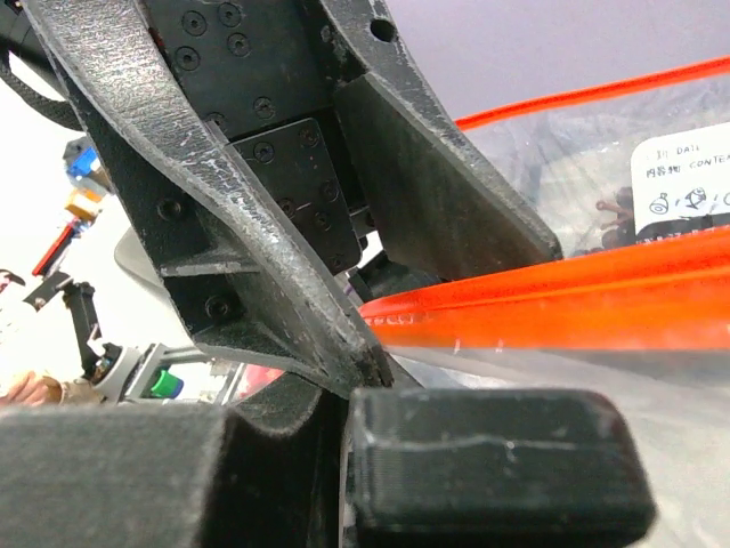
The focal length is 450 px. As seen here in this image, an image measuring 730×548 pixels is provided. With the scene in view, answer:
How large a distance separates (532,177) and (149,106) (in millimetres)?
285

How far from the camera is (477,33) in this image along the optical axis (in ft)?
1.675

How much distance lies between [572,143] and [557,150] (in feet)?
0.035

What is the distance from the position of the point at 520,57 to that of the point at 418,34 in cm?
12.4

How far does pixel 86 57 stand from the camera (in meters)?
0.097

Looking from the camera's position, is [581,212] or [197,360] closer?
[581,212]

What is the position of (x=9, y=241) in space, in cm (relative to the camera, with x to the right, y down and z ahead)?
(-197.6, -15.9, 240.8)

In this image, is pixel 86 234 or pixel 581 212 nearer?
pixel 581 212

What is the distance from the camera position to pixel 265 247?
0.085m

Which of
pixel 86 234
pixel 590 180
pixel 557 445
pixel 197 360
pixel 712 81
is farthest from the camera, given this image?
pixel 86 234

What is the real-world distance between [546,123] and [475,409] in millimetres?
311

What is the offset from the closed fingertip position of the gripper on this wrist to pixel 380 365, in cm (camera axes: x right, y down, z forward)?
(0.5, 0.3, -5.5)

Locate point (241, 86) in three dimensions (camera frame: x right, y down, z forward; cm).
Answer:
(-3.8, -5.3, 12.8)

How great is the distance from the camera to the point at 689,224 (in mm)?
269

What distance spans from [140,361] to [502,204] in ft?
3.359

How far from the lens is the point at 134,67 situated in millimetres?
99

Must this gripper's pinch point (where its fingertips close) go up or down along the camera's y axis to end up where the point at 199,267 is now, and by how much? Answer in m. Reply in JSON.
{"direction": "up", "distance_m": 0.018}

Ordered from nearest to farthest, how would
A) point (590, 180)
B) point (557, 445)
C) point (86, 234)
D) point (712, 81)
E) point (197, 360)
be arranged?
point (557, 445), point (712, 81), point (590, 180), point (197, 360), point (86, 234)

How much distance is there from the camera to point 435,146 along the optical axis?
98mm

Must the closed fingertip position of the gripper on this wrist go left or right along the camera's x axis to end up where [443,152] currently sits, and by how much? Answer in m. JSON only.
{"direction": "right", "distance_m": 0.018}

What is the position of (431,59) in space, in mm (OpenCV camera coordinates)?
(72, -260, 551)

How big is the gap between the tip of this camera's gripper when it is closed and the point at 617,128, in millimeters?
236

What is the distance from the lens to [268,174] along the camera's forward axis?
5.39 inches

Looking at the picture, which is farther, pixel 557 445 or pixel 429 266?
pixel 429 266

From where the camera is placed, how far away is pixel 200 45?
12.2 centimetres

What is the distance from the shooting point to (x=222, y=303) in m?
0.125

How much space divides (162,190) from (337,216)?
55 mm
